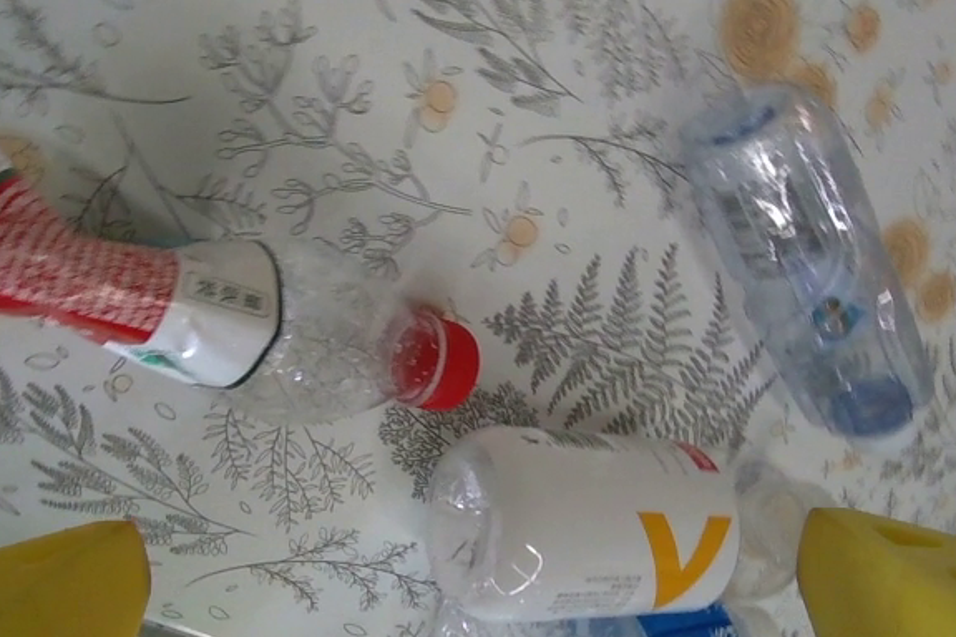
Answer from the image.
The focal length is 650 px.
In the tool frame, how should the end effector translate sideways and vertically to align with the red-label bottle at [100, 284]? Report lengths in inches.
2.9 to the left; 0.8 up
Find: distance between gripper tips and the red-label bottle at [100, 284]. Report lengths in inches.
3.5
